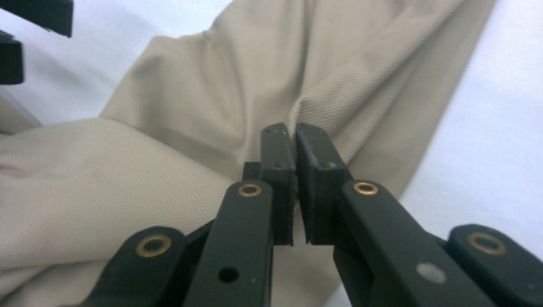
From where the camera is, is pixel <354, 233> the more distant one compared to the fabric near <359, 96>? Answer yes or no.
no
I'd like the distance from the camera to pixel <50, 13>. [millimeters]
The depth is 147 millimeters.
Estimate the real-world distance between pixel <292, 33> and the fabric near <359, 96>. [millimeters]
Around 71 millimeters.
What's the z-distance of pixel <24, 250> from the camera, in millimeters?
Pixel <24, 250> sits about 94 millimeters away.
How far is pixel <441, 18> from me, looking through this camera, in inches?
The depth is 5.5 inches.
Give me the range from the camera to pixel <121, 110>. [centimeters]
It's about 12.3 centimeters away.
